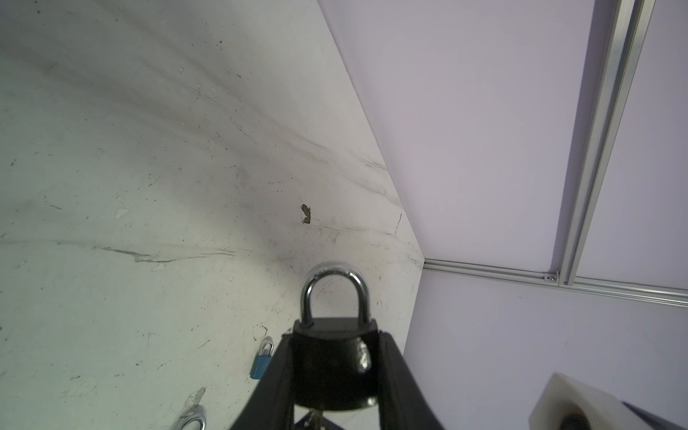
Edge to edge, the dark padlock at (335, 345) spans 3.1 centimetres.
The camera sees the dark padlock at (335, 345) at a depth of 8.4 centimetres.
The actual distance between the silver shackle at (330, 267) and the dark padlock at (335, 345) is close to 2.5 centimetres.
